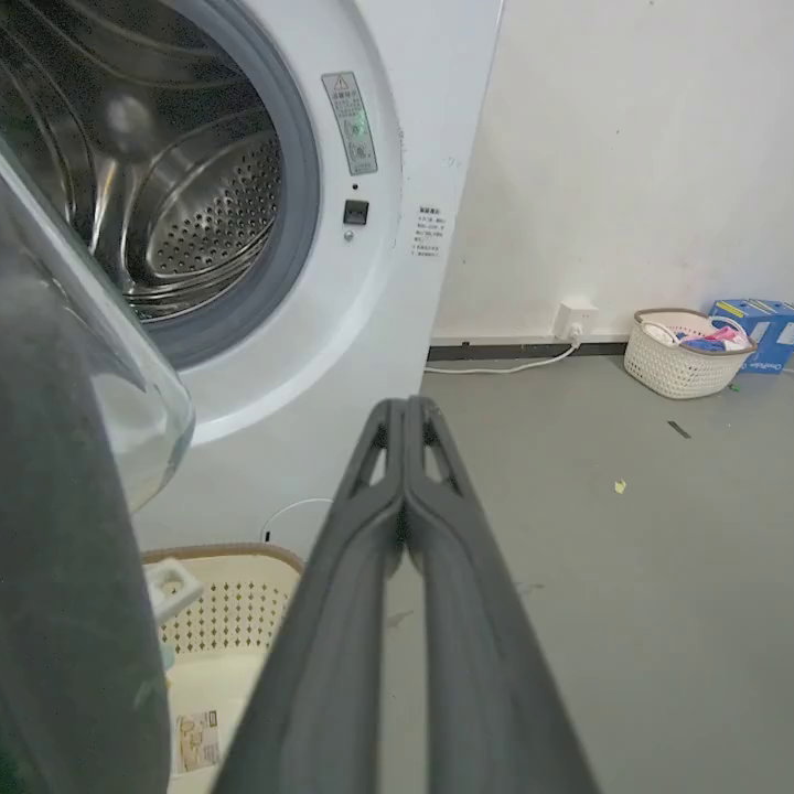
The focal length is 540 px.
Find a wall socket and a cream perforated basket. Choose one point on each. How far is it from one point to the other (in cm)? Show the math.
Wall socket: pixel (577, 310), depth ≈ 133.7 cm
Cream perforated basket: pixel (684, 373), depth ≈ 132.6 cm
Offset across the image ≈ 30.8 cm
Depth offset = 133.7 - 132.6 = 1.1 cm
Distance = √(offset across the image² + depth offset²) = √(30.8² + 1.1²) = 30.8 cm
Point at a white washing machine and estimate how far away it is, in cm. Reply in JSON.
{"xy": [204, 125], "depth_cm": 71.7}
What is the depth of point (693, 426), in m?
1.254
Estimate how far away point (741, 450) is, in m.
1.191
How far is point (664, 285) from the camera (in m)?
1.433
